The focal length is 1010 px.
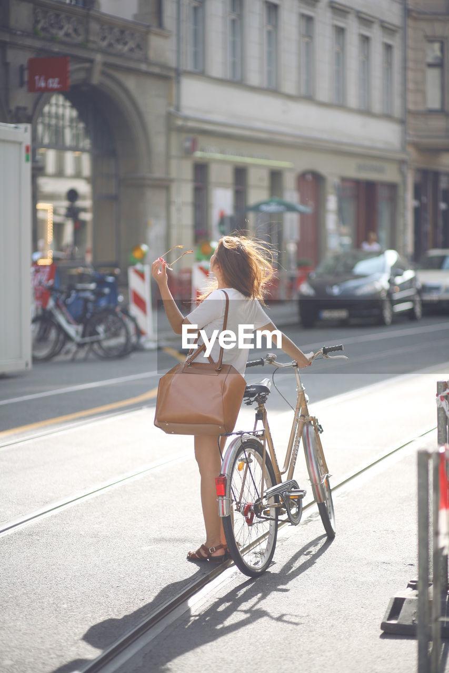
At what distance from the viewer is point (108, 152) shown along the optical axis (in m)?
24.3

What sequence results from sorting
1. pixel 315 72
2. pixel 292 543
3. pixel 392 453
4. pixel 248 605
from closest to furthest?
pixel 248 605
pixel 292 543
pixel 392 453
pixel 315 72

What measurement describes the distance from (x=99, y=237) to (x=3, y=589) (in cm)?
2036

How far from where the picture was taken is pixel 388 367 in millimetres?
13555

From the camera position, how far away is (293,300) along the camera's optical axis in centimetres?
2712

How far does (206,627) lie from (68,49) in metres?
18.8

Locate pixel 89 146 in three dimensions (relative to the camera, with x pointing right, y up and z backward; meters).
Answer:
(-3.14, 4.42, -23.56)

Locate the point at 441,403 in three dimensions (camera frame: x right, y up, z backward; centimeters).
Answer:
(96, -29, -447)

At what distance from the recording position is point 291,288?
88.1 ft

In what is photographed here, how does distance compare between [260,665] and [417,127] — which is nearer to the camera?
[260,665]

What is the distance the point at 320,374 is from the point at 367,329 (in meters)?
7.48

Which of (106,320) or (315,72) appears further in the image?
(315,72)

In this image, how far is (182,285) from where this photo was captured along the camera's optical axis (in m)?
23.0

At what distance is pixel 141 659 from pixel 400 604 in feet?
3.93

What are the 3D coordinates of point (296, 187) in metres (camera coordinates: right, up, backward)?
(2.17, 4.53, -30.75)

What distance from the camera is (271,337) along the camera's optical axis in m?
5.18

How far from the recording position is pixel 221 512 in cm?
472

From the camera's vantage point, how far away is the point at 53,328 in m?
15.0

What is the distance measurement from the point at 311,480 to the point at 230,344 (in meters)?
1.00

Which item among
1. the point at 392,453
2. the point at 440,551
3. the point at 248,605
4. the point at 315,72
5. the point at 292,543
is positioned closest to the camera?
the point at 440,551

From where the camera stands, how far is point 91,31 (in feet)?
72.0

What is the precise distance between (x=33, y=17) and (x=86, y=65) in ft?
6.01
